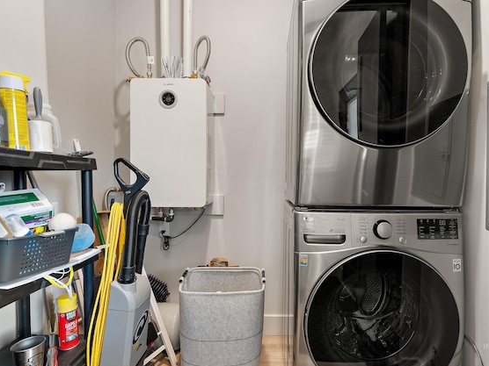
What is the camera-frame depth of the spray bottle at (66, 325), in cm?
94.8
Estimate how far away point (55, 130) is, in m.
0.868
